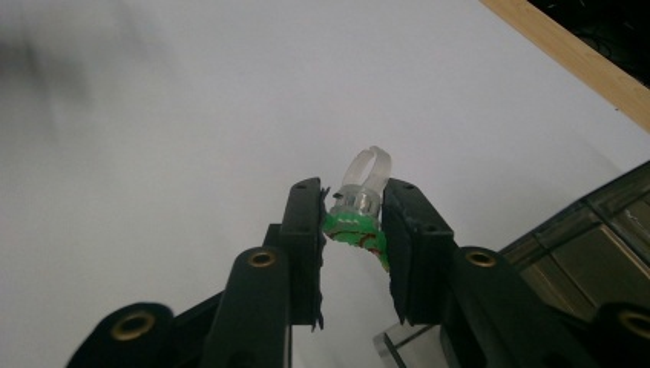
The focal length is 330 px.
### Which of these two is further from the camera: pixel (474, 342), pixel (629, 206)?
Looks like pixel (629, 206).

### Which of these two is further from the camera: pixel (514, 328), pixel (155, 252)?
Looks like pixel (155, 252).

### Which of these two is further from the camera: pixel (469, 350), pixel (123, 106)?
Looks like pixel (123, 106).

